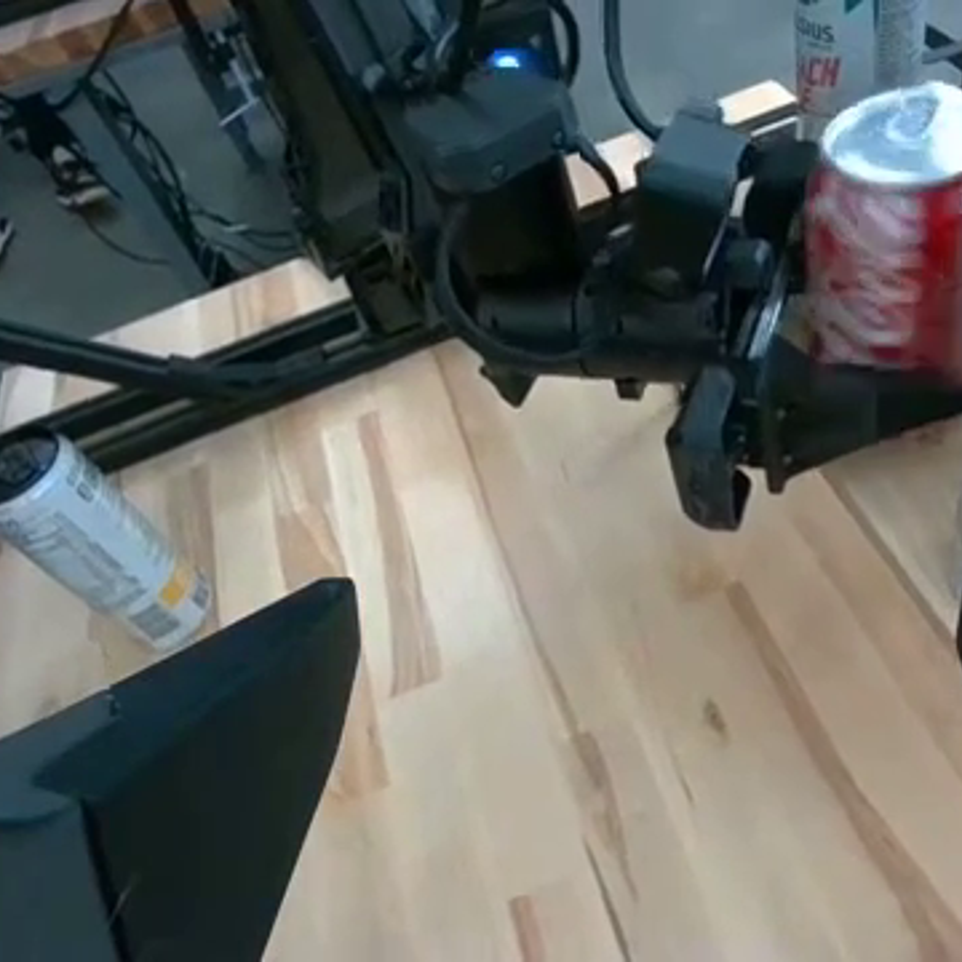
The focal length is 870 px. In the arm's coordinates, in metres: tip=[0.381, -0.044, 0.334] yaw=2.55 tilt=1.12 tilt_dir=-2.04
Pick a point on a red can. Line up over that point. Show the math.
Red can: pixel (899, 217)
Where the gripper would land: below the image
Error right in the image ≈ 0.067 m
Error up in the image ≈ 0.175 m
Image right, in the arm's axes = (cos(yaw), sin(yaw)) = (cos(2.55), sin(2.55)) = (-0.830, 0.558)
Image up, in the arm's axes = (-sin(yaw), cos(yaw)) = (-0.558, -0.830)
Move = error right * image right + error up * image up = 0.067 * (-0.830, 0.558) + 0.175 * (-0.558, -0.830) = (-0.153, -0.108) m
Target = tip + move = (0.381, -0.044) + (-0.153, -0.108) = (0.228, -0.152) m
Distance to move = sqrt((-0.153)^2 + (-0.108)^2) = 0.187 m
Lined up before moving (within 0.02 m)? 0.187 >= 0.02, so no
